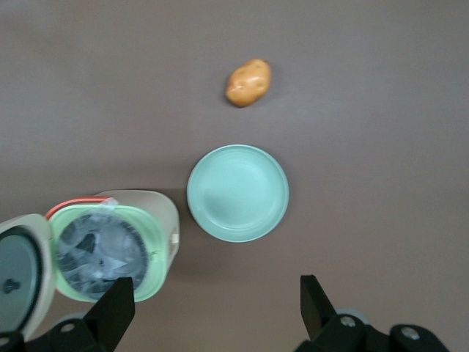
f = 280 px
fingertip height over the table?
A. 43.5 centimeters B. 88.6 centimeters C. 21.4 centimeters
A. 43.5 centimeters
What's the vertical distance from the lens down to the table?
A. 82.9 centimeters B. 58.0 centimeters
B. 58.0 centimeters
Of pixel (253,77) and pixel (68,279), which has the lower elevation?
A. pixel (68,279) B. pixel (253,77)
B. pixel (253,77)
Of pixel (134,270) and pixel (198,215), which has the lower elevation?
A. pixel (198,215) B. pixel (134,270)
A. pixel (198,215)
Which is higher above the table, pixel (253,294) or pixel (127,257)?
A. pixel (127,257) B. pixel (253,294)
A. pixel (127,257)
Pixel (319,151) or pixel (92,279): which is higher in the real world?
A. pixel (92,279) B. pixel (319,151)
A. pixel (92,279)
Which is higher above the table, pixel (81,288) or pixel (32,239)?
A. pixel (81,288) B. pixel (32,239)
B. pixel (32,239)
